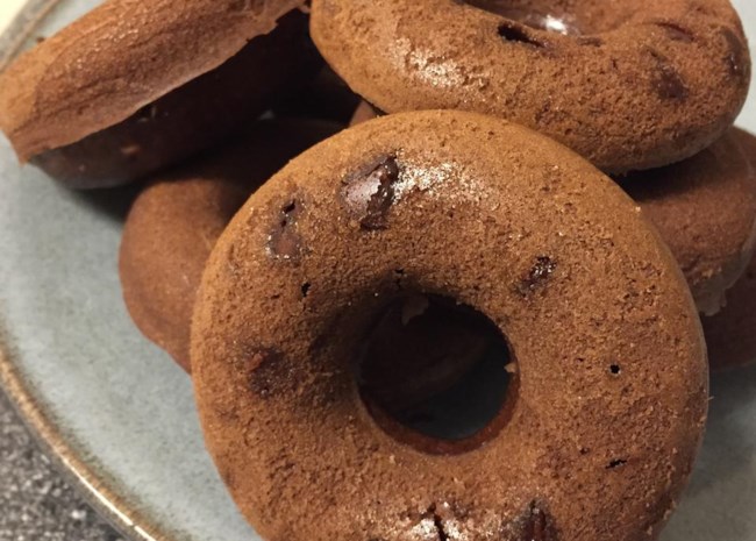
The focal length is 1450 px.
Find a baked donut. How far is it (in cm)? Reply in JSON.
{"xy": [195, 226], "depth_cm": 25.0}
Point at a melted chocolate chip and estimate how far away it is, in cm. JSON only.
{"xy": [372, 193], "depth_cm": 20.5}
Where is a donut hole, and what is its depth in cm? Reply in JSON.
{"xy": [435, 374], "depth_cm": 23.7}
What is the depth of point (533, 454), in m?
0.206
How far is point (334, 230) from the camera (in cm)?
20.7
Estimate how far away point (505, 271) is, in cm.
20.3
